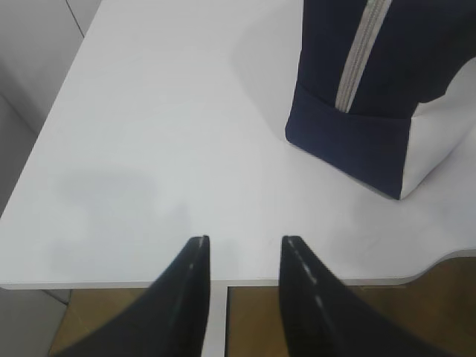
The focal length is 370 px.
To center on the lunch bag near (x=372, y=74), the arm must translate right.
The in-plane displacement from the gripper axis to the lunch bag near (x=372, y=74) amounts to 8.5 centimeters to the right and 4.6 centimeters up.
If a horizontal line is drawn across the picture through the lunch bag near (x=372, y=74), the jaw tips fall below it.
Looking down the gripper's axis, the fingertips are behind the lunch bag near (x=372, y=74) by 14.9 centimeters.
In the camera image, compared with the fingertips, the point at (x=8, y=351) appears lower.
